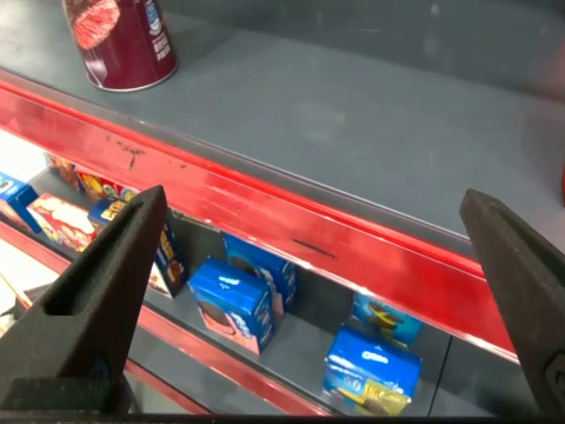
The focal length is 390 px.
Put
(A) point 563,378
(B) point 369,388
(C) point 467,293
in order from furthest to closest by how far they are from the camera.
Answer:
(B) point 369,388
(C) point 467,293
(A) point 563,378

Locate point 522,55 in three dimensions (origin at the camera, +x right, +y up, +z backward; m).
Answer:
(0.177, 0.115, -0.279)

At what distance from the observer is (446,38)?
301 mm

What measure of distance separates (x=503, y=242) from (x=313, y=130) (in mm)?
155

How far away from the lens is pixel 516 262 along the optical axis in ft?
0.30

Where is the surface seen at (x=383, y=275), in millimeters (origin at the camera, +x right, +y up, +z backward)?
(52, -33, -198)

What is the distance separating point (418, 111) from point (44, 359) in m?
0.24

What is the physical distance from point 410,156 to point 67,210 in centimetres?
60.5

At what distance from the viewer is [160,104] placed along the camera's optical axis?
26.4cm

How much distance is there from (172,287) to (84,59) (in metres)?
0.42

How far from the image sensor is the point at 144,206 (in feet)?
0.35

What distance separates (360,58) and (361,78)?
2.7 centimetres

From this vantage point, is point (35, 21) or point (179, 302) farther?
point (179, 302)

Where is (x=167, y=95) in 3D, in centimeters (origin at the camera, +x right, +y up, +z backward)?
(-8.0, 8.1, -27.0)

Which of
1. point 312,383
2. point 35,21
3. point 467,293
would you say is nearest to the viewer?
point 467,293

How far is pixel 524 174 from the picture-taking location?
0.670 feet

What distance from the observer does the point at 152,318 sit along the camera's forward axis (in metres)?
0.63

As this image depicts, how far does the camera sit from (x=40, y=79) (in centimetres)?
28.8

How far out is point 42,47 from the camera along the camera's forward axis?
0.32 metres

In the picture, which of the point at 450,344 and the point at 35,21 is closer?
the point at 35,21

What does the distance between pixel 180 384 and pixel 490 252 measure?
864 millimetres

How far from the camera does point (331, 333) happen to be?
57.3cm

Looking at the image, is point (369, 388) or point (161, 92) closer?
point (161, 92)
